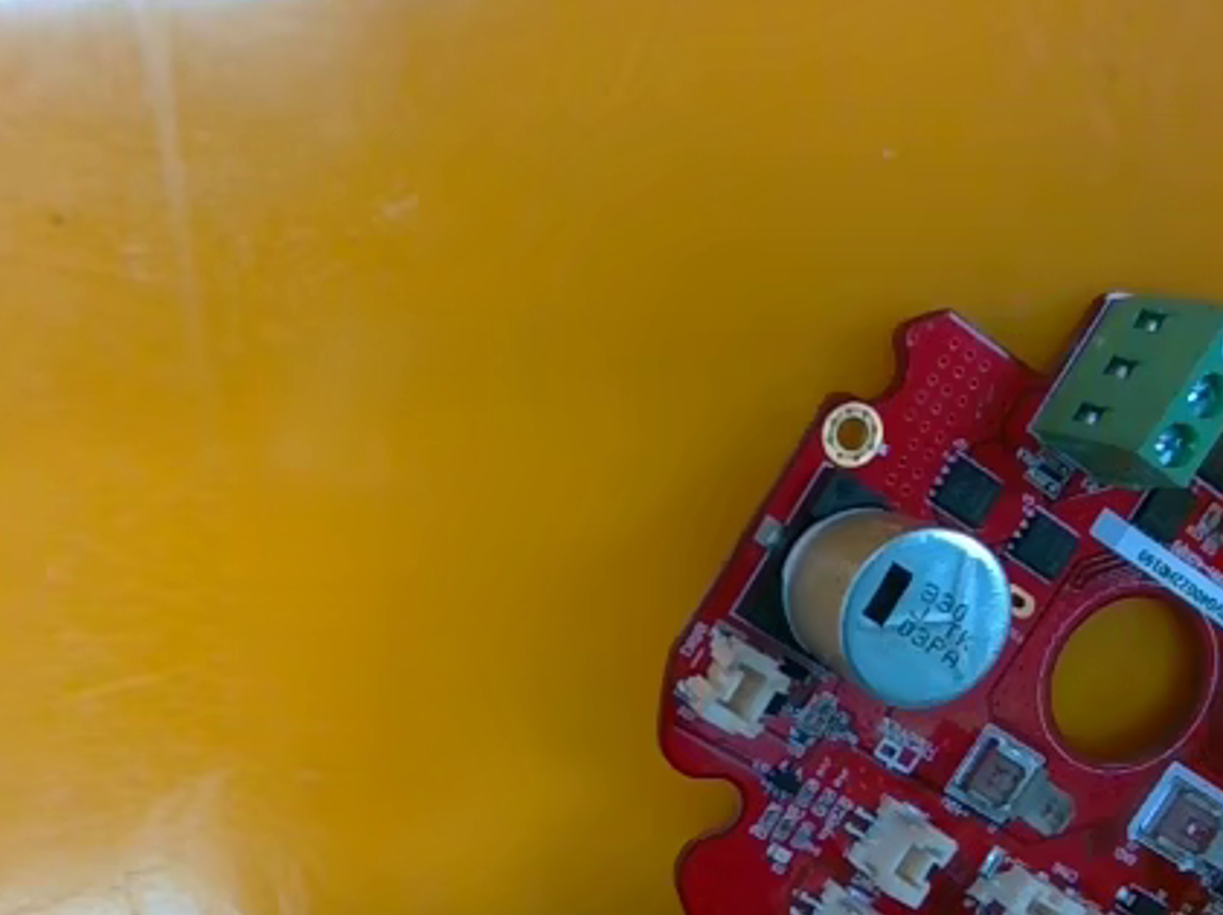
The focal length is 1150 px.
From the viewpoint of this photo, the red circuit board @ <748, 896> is 11.9 centimeters away.
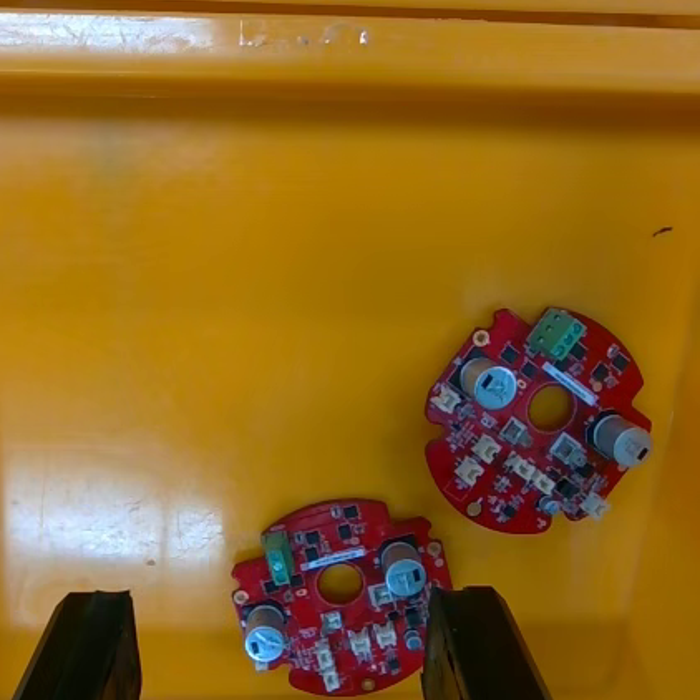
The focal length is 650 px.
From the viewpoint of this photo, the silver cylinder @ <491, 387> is 23.1 centimeters away.
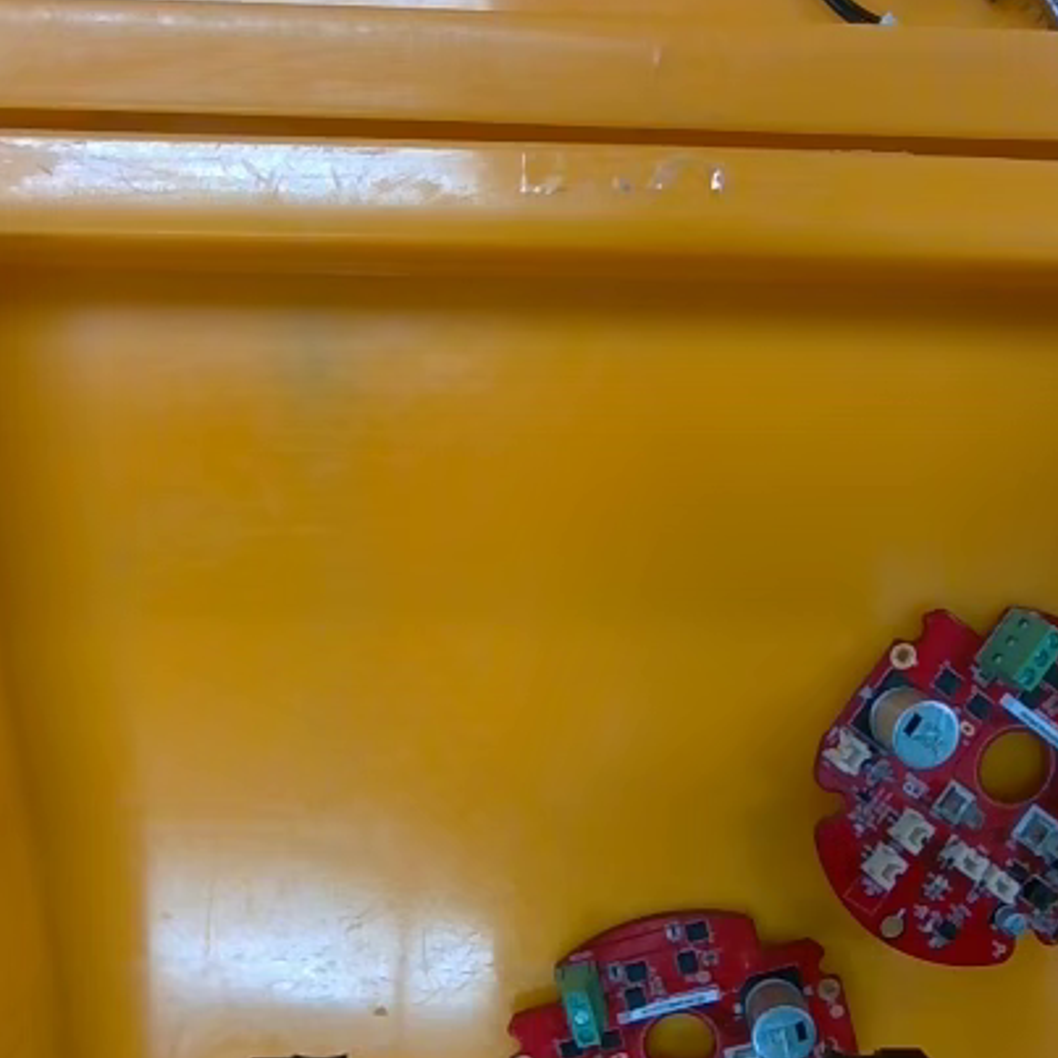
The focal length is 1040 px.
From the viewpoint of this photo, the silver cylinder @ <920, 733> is 23.0 centimeters away.
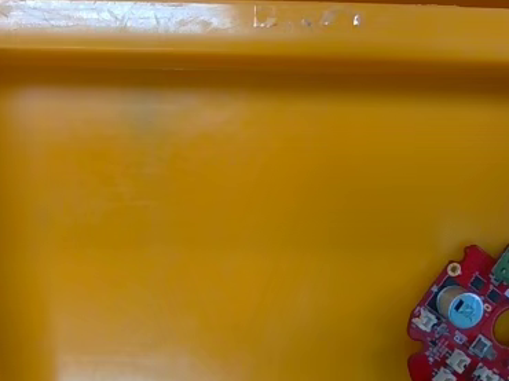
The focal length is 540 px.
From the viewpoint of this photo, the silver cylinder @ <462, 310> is 23.0 centimeters away.
